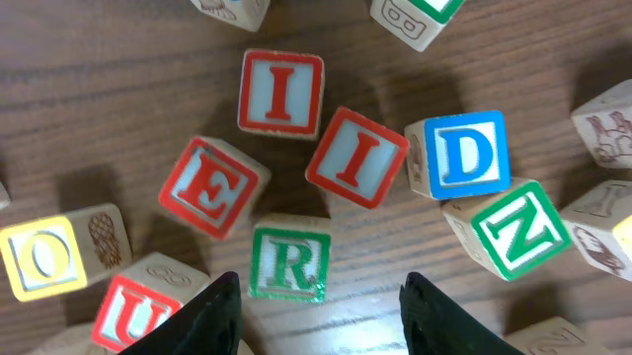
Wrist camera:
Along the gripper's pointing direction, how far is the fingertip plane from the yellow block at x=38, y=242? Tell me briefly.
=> 0.03 m or so.
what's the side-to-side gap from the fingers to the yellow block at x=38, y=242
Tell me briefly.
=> It's 0.11 m left.
